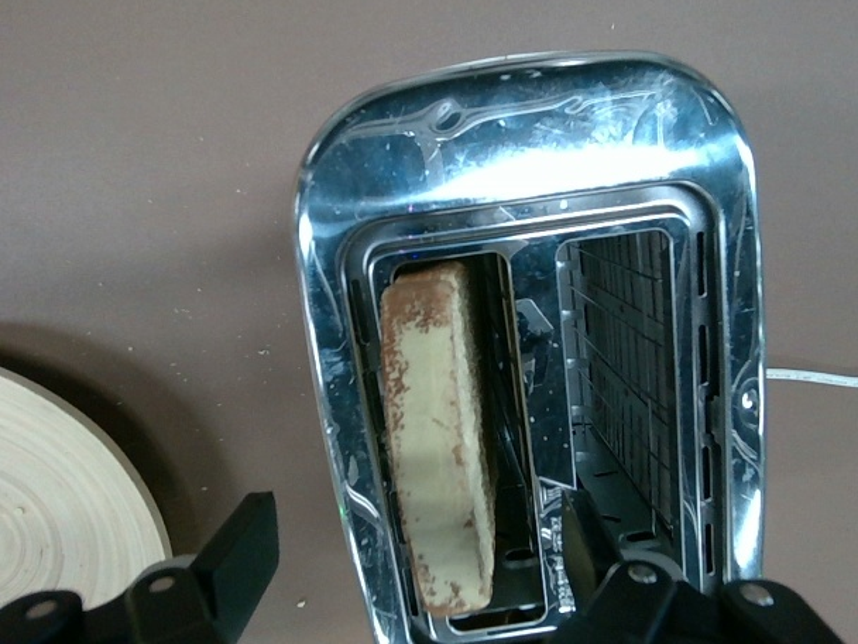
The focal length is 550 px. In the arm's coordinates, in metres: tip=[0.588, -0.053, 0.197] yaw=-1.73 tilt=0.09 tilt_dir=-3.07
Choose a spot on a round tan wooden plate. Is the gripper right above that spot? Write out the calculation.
Round tan wooden plate: at (82, 530)
Going straight down, the gripper lands at: (419, 506)
Offset right in the image ≈ -0.235 m
Offset up in the image ≈ -0.127 m
Image right, in the arm's axes = (cos(yaw), sin(yaw)) = (cos(-1.73), sin(-1.73)) = (-0.159, -0.987)
Image up, in the arm's axes = (-sin(yaw), cos(yaw)) = (0.987, -0.159)
Move = offset right × image right + offset up × image up = -0.235 × (-0.159, -0.987) + (-0.127) × (0.987, -0.159) = (-0.088, 0.252) m
Target = tip + move = (0.588, -0.053) + (-0.088, 0.252) = (0.500, 0.199) m
Length of the move = √((-0.088)² + 0.252²) = 0.267 m
Lined up (within 0.02 m)? 0.267 ≥ 0.02, so no
